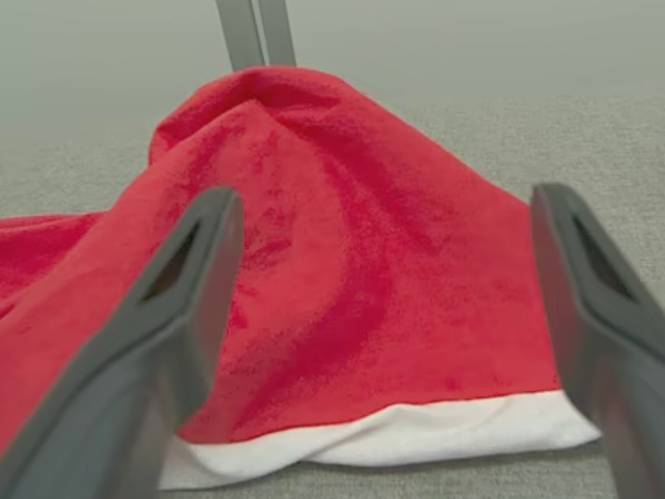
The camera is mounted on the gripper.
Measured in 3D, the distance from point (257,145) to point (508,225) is 4.0 inches.
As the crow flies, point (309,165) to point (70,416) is 8.5 inches.
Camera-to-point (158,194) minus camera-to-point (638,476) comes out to 7.0 inches.
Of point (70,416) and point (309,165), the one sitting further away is point (309,165).
